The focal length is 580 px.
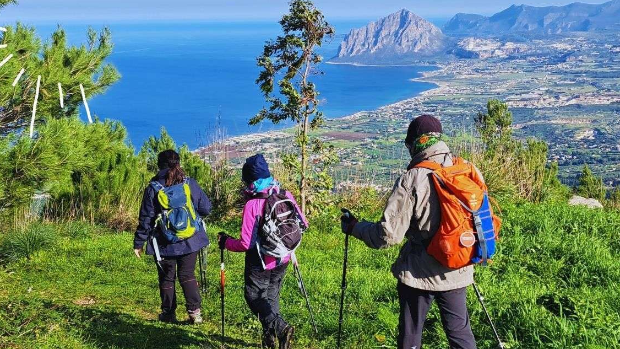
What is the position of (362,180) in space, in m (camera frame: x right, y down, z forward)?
(1.28, 0.13, 13.94)

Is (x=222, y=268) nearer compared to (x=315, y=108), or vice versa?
(x=222, y=268)

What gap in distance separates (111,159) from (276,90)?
530 cm

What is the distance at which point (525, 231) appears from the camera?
895 cm

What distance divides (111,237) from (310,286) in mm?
4391

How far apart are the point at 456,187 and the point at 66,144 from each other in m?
6.04

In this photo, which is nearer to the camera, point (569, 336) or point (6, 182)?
point (569, 336)

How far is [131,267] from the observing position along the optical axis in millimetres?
8432

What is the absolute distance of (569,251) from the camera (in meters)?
7.69

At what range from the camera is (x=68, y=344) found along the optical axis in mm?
5209

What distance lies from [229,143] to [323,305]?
1122 cm

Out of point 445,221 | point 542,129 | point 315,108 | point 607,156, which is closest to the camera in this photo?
point 445,221

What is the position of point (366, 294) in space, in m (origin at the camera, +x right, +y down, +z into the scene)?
(0.66, 1.38, 6.59)

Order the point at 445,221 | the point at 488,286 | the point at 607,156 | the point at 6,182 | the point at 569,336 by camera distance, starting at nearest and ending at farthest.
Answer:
the point at 445,221, the point at 569,336, the point at 488,286, the point at 6,182, the point at 607,156

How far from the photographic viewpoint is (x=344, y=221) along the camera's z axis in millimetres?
4235

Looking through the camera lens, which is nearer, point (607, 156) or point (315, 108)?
point (315, 108)

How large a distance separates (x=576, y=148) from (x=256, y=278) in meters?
58.7

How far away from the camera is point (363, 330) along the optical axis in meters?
5.62

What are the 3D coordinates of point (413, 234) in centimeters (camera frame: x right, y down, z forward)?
(71, 41, 390)

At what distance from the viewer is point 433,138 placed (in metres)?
3.90

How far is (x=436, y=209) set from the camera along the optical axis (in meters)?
3.77

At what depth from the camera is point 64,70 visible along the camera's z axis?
941cm

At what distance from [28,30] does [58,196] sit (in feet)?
13.0
